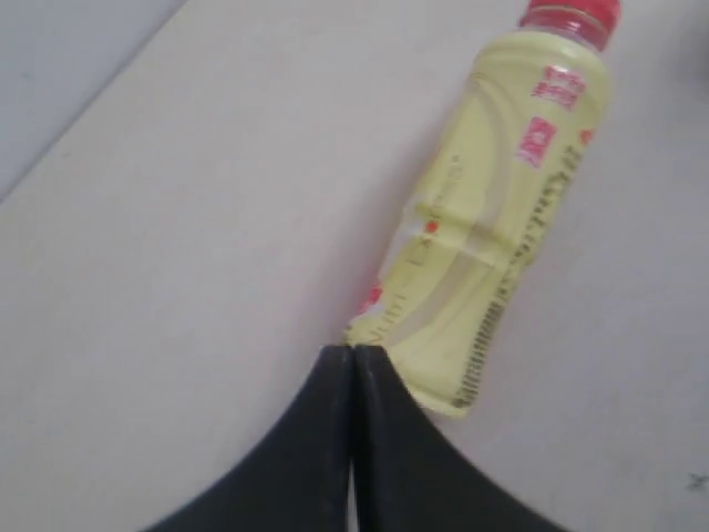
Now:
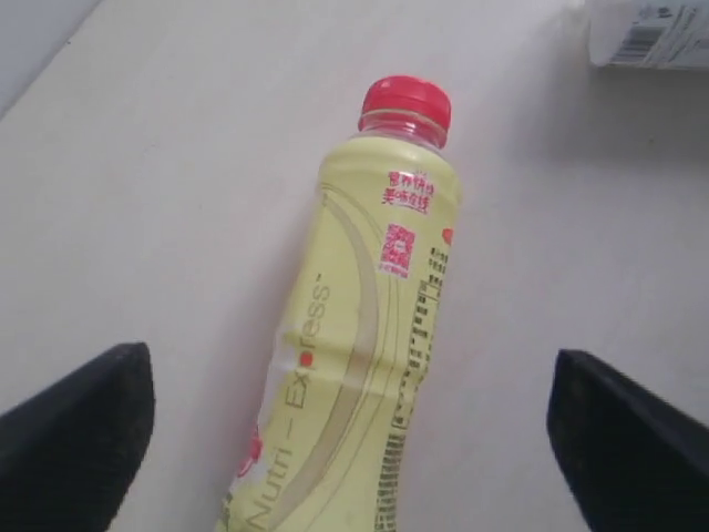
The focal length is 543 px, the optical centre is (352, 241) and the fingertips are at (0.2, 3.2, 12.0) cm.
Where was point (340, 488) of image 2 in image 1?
[443, 333]
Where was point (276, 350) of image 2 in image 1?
[405, 218]
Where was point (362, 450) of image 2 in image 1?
[466, 308]
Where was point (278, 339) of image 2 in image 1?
[407, 212]
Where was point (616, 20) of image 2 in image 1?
out of view
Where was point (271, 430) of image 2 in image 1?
[392, 281]
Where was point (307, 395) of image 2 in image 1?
[427, 255]
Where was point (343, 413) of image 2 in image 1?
[456, 275]
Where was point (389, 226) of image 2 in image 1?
[533, 118]
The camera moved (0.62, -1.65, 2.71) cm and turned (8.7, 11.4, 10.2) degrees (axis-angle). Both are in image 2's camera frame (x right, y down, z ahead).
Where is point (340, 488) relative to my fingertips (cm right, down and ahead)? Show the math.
Same point in image 1: (443, 333)
Lens distortion: small
With the camera's turn undone = (443, 333) rotated by (-8.7, -11.4, -10.2) degrees = (358, 410)
Shift in y = 410 - 488 = -78 px
Pixels from centre = 410 - 241 = 169 px
Depth = (focal length * move down - pixels from centre * move ahead) / shift = (543 * (-1.65) - 169 * 2.71) / (-78) = (-895.95 - 457.99) / (-78) = -1353.94 / (-78) = 17.4 cm
Right of the camera = (x - centre x) * depth / focal length = (340 - 352) * 17.4 / 543 = -0.4 cm
Down from the camera = (y - centre y) * depth / focal length = (488 - 241) * 17.4 / 543 = 7.9 cm
Offset = (right, down, depth) - fingertips = (-0.4, 7.9, 17.4) - (0.2, 3.2, 12.0) = (-0.6, 4.7, 5.4) cm
If I closed now, would that point be between the fingertips? no
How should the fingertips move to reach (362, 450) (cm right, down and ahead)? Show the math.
Same point in image 1: (466, 308)
Lens distortion: small
With the camera's turn undone = (466, 308) rotated by (-8.7, -11.4, -10.2) degrees = (376, 379)
Shift in y = 379 - 450 = -71 px
Pixels from centre = 379 - 241 = 138 px
Depth = (focal length * move down - pixels from centre * move ahead) / shift = (543 * (-1.65) - 138 * 2.71) / (-71) = (-895.95 - 373.98) / (-71) = -1269.93 / (-71) = 17.9 cm
Right of the camera = (x - centre x) * depth / focal length = (362 - 352) * 17.9 / 543 = 0.3 cm
Down from the camera = (y - centre y) * depth / focal length = (450 - 241) * 17.9 / 543 = 6.9 cm
Offset = (right, down, depth) - fingertips = (0.3, 6.9, 17.9) - (0.2, 3.2, 12.0) = (0.1, 3.7, 5.9) cm
If I closed now, would that point be between the fingertips? no
